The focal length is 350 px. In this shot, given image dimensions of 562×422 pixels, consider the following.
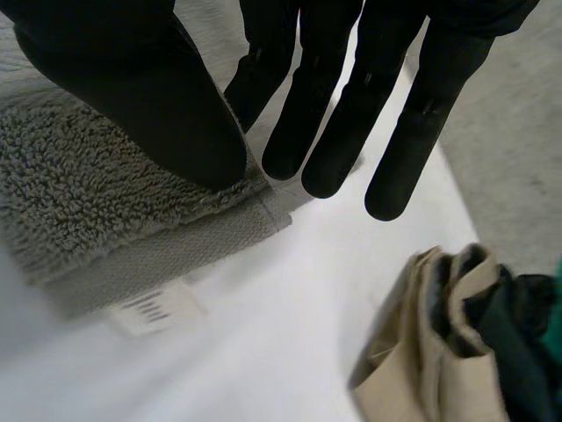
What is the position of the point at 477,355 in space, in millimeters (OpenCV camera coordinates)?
(119, 88, 204)

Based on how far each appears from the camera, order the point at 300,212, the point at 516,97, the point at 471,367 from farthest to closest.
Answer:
the point at 516,97, the point at 300,212, the point at 471,367

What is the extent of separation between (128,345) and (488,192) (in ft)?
1.939

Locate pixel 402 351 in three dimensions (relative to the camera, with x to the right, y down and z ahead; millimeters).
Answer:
(87, 100, 241)

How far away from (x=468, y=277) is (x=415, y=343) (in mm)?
79

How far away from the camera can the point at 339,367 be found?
247mm

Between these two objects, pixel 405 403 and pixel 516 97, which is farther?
pixel 516 97

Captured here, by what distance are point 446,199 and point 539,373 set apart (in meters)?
0.356

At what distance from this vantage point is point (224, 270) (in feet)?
0.670

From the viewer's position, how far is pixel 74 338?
146mm

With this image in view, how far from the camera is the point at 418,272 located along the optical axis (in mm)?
320

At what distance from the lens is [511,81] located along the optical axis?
51.4cm

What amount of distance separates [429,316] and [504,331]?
0.049 metres

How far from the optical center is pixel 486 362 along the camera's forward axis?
0.634 ft

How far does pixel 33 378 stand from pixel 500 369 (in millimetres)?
255

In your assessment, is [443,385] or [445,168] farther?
[445,168]

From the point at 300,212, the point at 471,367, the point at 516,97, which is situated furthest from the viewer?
the point at 516,97

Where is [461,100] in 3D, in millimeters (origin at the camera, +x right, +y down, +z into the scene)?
(300, -175, 561)

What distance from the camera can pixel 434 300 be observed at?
11.02 inches

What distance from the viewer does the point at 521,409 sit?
20.8 cm

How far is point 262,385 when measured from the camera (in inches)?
7.91

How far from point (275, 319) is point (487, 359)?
0.407 feet

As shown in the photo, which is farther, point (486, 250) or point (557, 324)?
point (486, 250)
